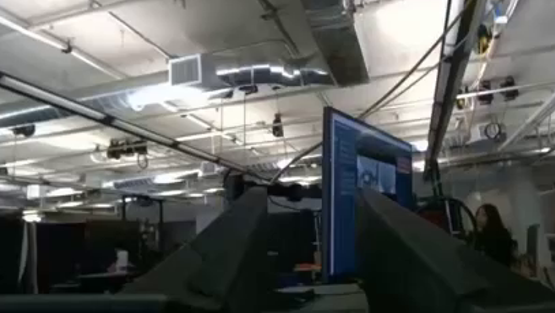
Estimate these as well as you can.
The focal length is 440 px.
Say which is nearer to the lens: the point at (150, 60) or the point at (175, 233). The point at (150, 60)
which one is more distant the point at (33, 12) or the point at (198, 140) The point at (198, 140)
Tell me if the point at (59, 78) is nearer to the camera than 2m. No
Looking at this photo, what's the depth of the point at (259, 257)? ~0.08m
Between the point at (33, 12) and the point at (198, 140), what's the distance? ~2.27m
